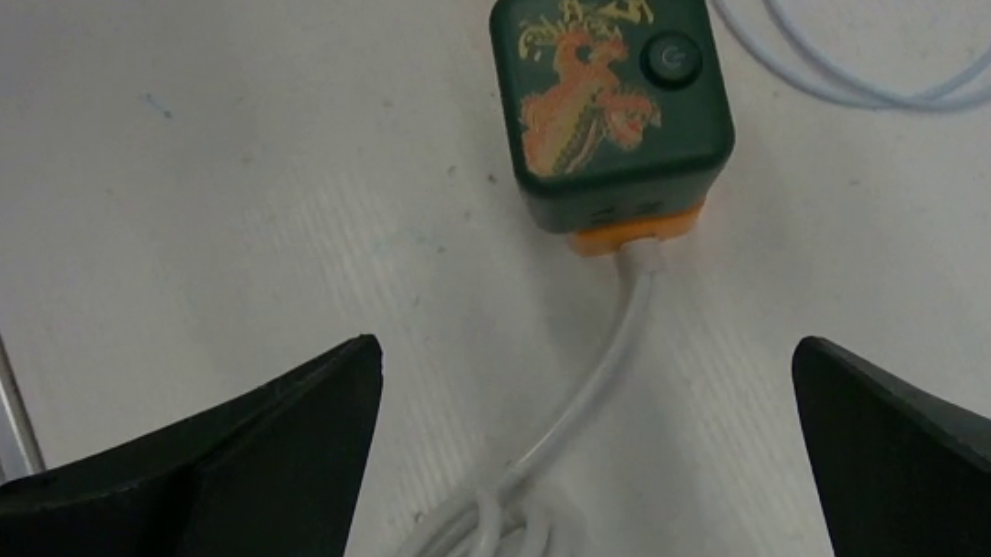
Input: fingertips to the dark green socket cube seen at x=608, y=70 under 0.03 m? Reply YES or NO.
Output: NO
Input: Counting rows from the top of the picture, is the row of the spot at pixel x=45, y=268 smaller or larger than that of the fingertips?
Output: smaller
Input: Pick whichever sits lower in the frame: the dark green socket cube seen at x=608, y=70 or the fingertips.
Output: the fingertips
